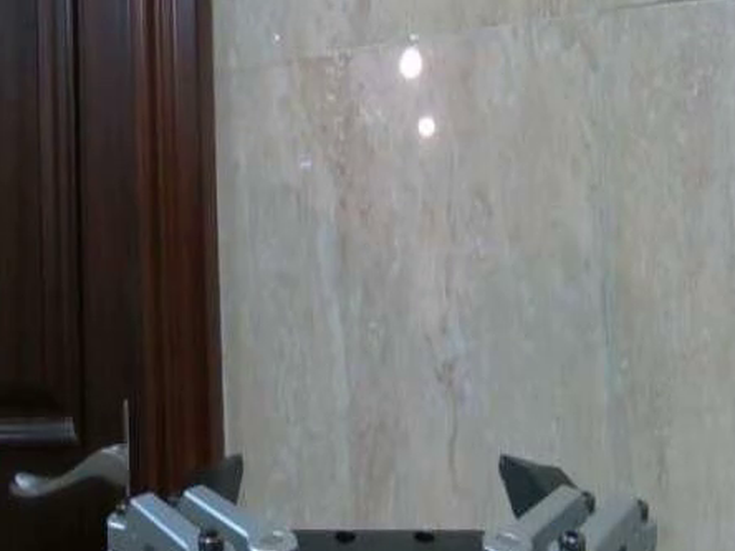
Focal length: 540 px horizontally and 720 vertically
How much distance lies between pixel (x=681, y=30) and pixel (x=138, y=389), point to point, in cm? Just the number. 38.2
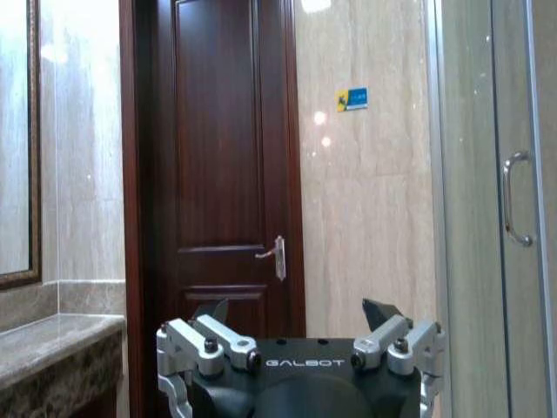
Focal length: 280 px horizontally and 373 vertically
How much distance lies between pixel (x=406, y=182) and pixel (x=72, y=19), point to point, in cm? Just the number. 169.2
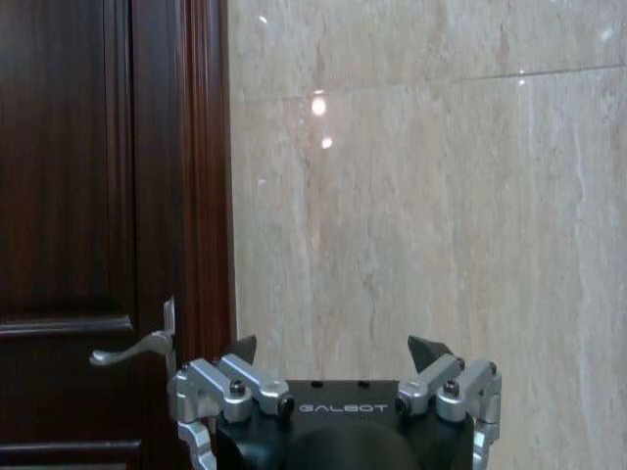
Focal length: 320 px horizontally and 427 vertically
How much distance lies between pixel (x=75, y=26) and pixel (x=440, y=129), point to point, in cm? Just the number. 54.9
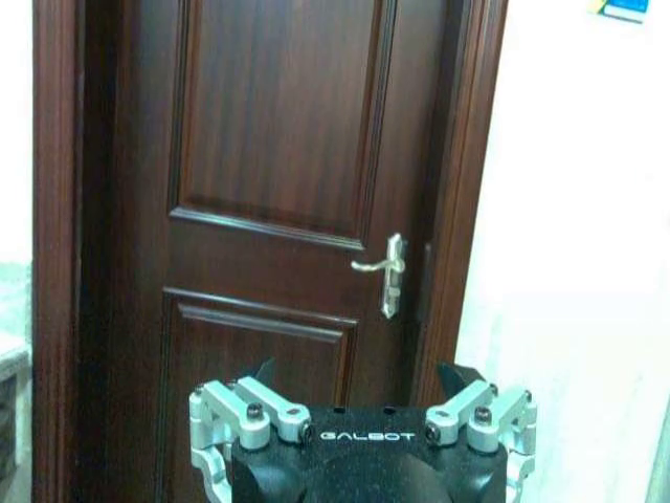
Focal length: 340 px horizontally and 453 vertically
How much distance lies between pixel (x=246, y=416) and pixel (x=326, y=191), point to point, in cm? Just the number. 64.5
